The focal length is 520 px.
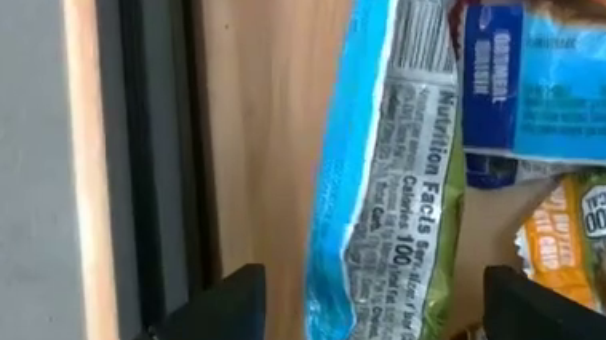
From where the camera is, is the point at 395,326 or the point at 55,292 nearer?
the point at 395,326

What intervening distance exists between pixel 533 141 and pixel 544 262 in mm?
26

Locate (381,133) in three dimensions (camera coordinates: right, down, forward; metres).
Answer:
(0.016, -0.007, 0.102)

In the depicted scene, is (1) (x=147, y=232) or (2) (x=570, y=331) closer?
(2) (x=570, y=331)

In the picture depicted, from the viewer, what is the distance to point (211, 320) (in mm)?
78

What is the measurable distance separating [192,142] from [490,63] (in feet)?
0.238

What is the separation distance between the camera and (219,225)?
0.135m

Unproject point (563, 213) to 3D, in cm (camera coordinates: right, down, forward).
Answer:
(5.6, 0.9, 10.7)

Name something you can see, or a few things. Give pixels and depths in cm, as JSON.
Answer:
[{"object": "blue bar", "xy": [371, 224], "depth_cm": 10.3}]

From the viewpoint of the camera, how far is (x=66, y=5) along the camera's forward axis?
14.7 cm

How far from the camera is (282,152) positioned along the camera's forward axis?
0.133m

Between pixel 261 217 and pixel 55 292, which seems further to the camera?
pixel 55 292

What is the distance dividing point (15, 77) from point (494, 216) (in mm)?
1240

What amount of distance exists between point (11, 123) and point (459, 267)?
122.5 cm

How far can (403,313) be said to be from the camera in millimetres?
103

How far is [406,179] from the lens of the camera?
0.103 m

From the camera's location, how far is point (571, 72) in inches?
3.82

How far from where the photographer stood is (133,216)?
0.126m
